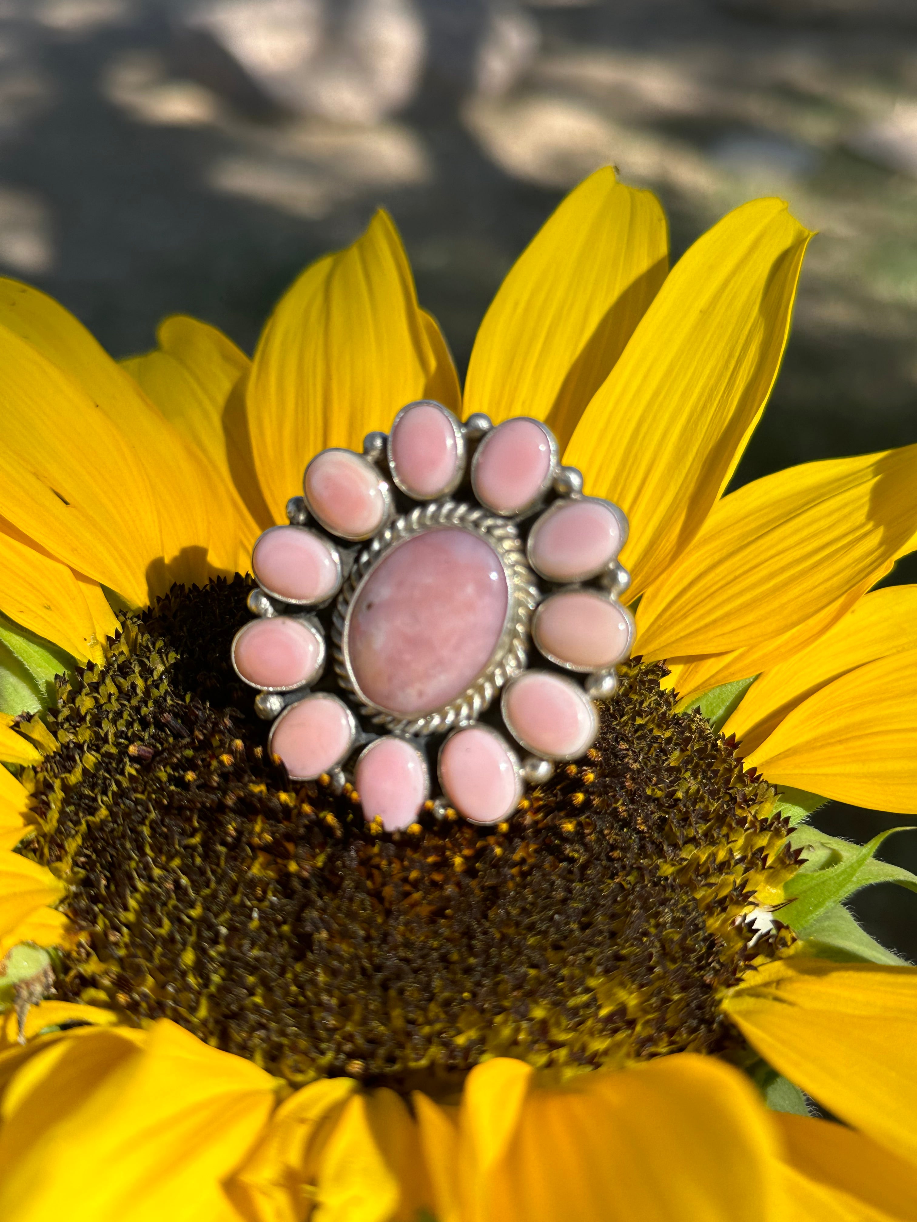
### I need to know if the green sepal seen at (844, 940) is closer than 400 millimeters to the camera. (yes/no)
Yes

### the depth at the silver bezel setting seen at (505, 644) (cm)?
Approx. 21.7 centimeters

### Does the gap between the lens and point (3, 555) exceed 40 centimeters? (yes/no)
No

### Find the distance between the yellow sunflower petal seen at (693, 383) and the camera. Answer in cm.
Approx. 24.6 centimeters

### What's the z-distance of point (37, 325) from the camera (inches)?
Approx. 10.0 inches

